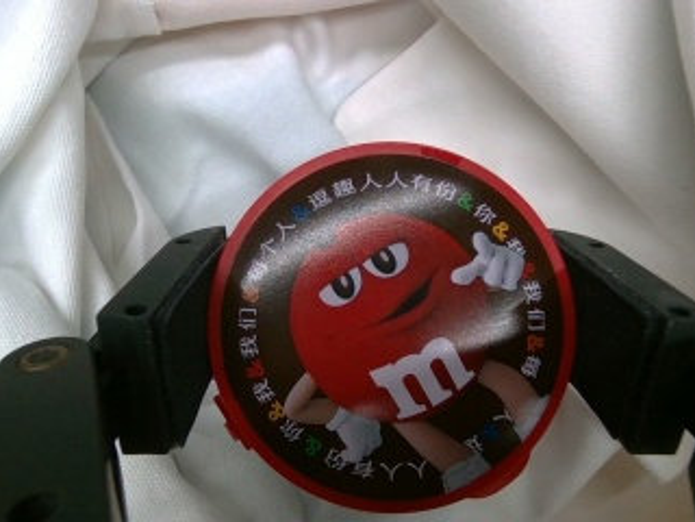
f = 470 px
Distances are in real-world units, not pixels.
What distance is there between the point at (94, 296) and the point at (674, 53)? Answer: 17.2 centimeters
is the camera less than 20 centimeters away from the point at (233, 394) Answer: yep
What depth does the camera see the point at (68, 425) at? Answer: 5.6 centimeters
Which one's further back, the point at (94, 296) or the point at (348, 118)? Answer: the point at (348, 118)
